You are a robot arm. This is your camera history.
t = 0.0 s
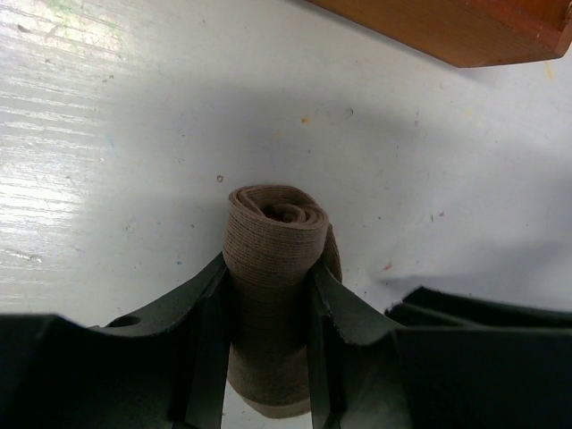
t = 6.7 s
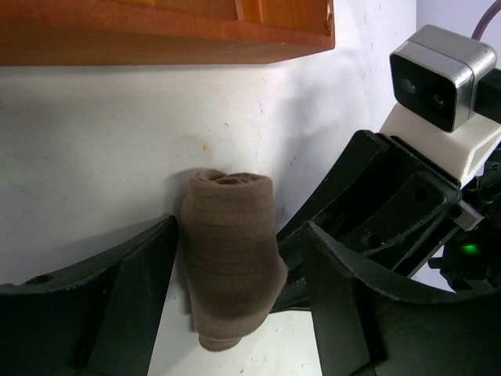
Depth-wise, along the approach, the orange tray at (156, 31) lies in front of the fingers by 6 mm.
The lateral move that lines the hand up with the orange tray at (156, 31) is 20 mm left.
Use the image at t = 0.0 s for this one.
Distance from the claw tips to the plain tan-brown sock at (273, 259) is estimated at 35 mm.
